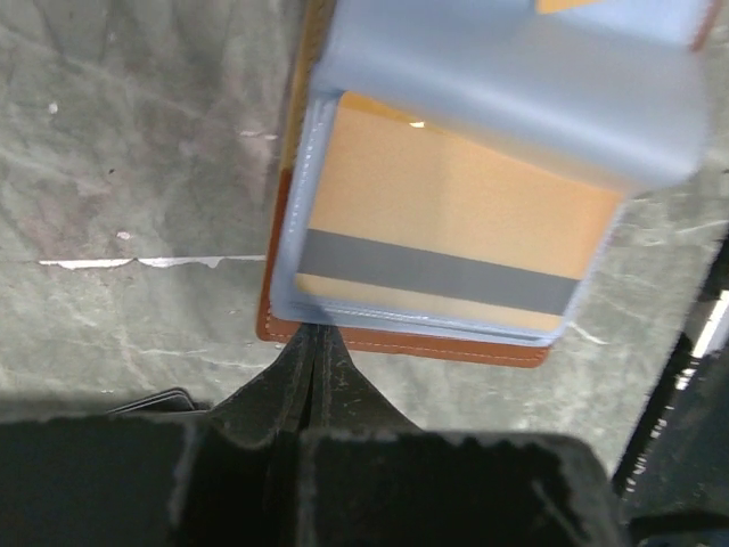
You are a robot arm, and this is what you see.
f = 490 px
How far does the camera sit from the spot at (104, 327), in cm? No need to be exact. 15
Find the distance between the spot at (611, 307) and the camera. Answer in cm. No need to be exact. 18
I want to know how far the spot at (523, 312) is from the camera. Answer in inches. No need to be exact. 6
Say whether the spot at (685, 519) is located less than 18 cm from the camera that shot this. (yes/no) No
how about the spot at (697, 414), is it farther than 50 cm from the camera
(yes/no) No
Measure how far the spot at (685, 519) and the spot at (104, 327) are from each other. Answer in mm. 286
